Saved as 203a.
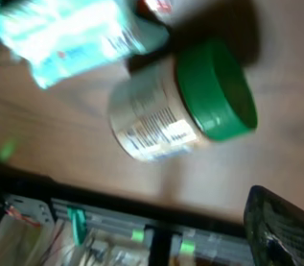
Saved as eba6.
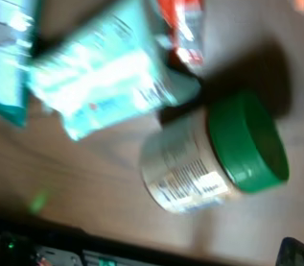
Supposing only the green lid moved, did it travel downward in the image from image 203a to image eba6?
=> yes
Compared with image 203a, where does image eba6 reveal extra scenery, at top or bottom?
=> top
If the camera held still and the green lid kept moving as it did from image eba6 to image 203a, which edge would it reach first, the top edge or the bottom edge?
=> the top edge
